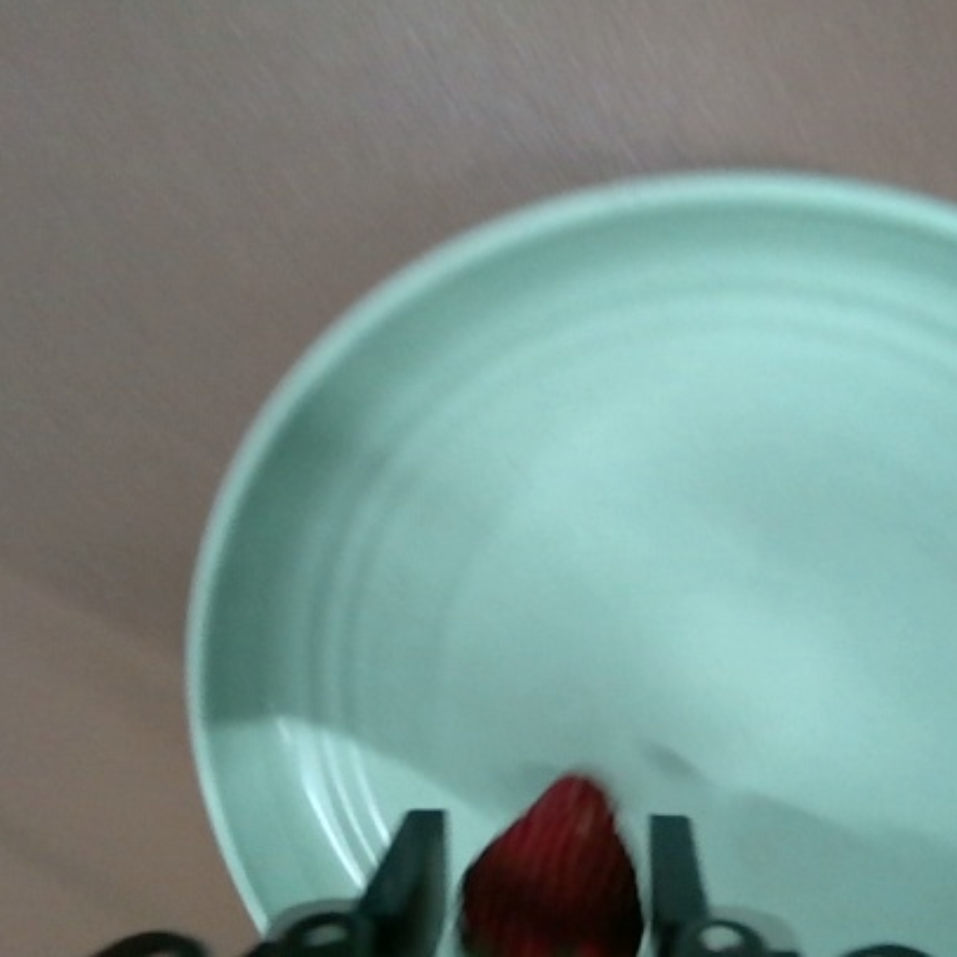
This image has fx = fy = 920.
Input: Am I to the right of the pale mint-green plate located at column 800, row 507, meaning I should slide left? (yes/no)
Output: No
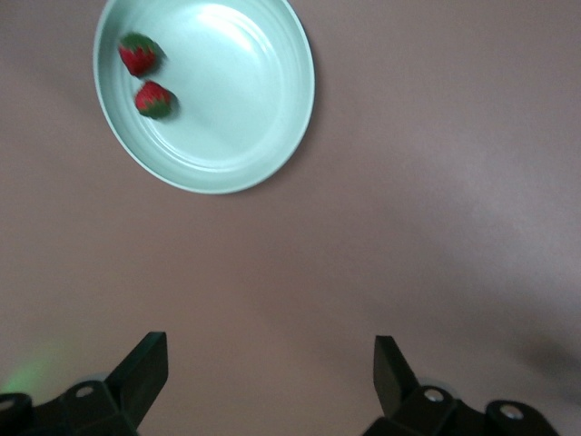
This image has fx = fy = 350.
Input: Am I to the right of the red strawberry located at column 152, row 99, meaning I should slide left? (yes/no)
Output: Yes
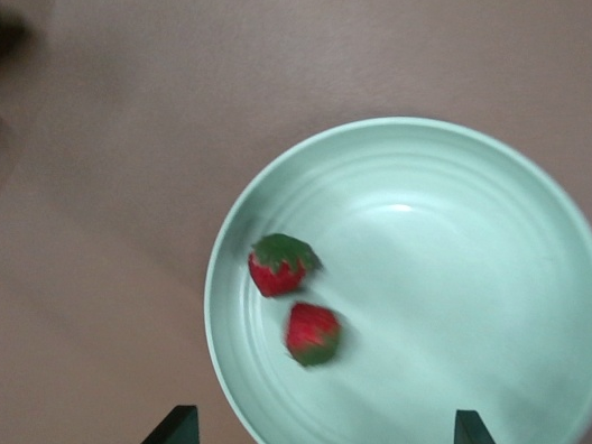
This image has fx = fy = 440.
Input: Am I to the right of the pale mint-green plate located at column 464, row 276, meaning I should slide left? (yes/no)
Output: No
